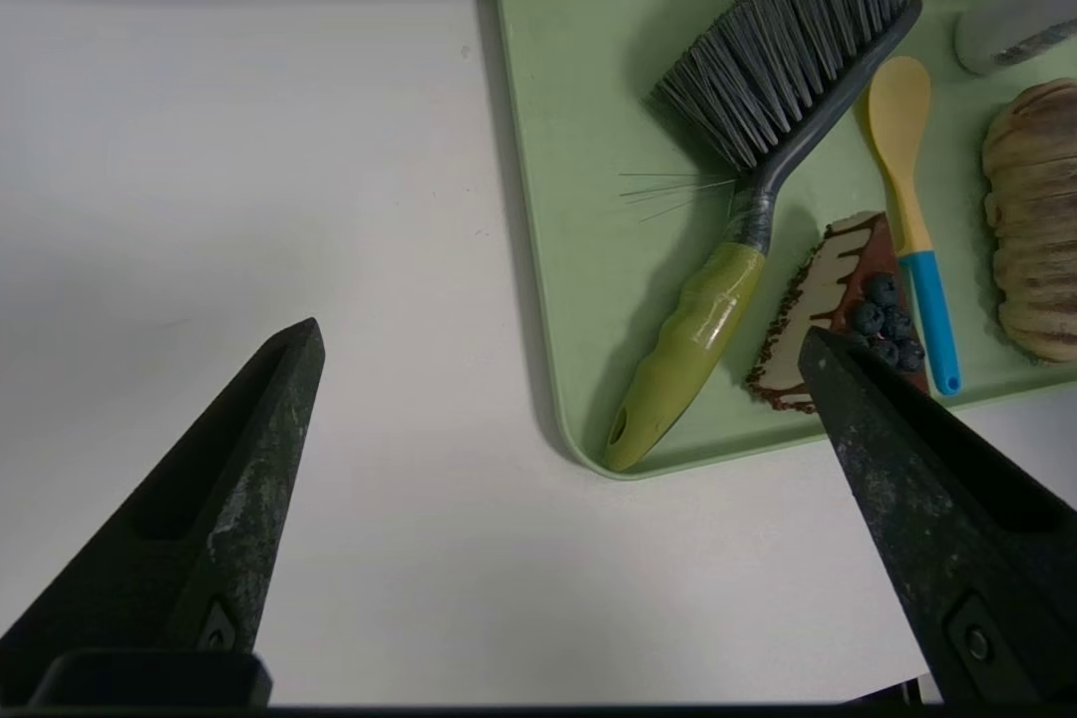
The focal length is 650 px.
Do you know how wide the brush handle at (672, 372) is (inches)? 1.1 in.
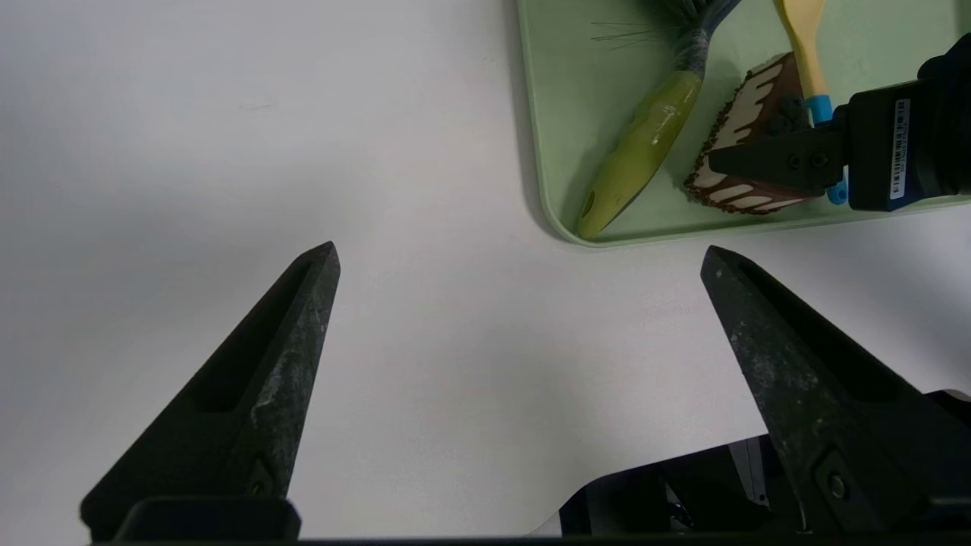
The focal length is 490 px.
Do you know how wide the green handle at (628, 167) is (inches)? 1.0 in.
